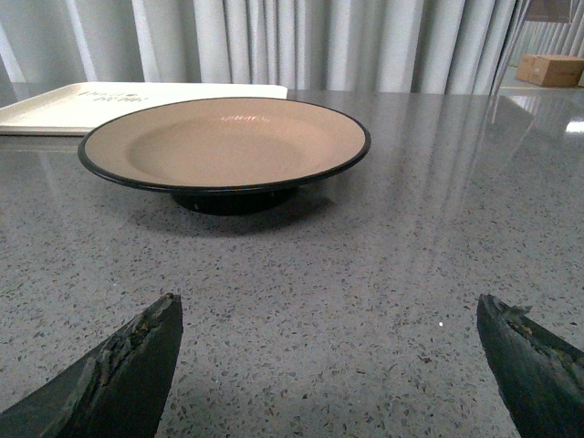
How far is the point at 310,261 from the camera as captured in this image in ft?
0.75

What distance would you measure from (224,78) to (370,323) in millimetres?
631

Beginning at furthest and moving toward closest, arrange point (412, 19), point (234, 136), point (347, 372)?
point (412, 19) > point (234, 136) > point (347, 372)

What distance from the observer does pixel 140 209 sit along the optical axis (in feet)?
0.94

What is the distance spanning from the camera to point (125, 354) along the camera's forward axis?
0.07m

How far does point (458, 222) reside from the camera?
0.898ft

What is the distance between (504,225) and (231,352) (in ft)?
0.72

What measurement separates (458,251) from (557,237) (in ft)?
0.26

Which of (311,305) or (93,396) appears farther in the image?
(311,305)

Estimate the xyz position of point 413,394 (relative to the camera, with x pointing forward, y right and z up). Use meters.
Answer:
(0.150, 0.050, -0.071)

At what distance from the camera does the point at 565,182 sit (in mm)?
340

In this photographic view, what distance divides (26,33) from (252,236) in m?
0.75

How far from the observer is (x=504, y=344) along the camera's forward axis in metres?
0.09

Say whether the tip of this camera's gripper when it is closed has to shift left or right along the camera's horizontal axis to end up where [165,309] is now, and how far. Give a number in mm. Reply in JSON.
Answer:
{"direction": "left", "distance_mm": 39}

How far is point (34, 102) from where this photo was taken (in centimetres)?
53.4

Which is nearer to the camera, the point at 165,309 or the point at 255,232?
the point at 165,309

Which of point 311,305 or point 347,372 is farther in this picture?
point 311,305

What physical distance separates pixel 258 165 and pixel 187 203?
0.07 m

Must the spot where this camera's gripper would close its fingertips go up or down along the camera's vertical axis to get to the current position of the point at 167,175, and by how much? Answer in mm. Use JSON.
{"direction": "up", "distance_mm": 62}

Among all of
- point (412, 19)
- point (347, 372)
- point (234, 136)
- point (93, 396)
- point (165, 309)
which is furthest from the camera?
point (412, 19)

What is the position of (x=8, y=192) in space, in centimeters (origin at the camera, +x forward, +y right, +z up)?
(31.0, -24.5, 2.6)

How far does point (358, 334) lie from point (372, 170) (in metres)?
0.22

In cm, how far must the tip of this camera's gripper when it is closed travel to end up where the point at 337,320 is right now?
9.0

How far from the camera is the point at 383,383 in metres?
0.15

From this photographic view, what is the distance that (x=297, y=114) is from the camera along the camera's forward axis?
370 millimetres

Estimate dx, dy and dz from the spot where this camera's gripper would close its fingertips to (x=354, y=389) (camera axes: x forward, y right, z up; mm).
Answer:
(51, 18, -47)

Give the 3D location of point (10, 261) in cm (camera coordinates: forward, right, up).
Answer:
(22.6, -17.7, -2.4)
